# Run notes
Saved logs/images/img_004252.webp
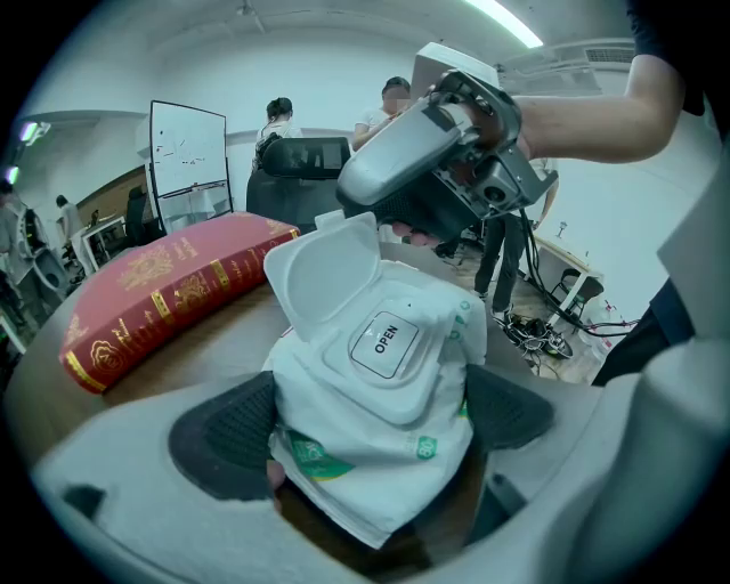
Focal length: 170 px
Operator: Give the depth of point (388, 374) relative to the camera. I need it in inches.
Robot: 3.3 inches
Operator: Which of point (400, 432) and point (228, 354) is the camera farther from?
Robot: Point (228, 354)
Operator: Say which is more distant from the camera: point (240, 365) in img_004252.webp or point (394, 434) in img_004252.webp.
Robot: Point (240, 365) in img_004252.webp
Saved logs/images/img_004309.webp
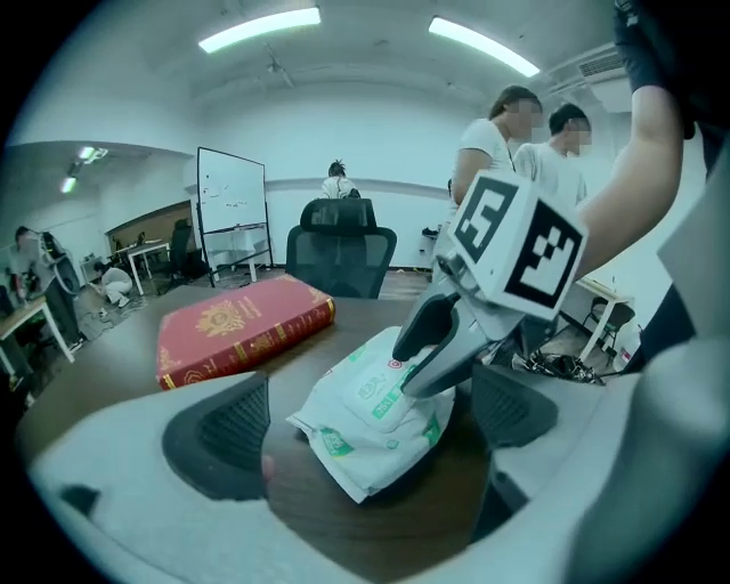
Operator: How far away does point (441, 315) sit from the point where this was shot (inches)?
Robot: 7.1 inches
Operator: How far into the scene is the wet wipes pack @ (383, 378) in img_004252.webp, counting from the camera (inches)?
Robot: 3.2 inches
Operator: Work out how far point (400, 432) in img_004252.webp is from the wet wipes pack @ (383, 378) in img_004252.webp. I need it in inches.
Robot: 1.1 inches
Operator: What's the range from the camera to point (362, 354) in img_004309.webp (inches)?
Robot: 8.2 inches
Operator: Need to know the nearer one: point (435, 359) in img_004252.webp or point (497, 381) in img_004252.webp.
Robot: Point (497, 381) in img_004252.webp
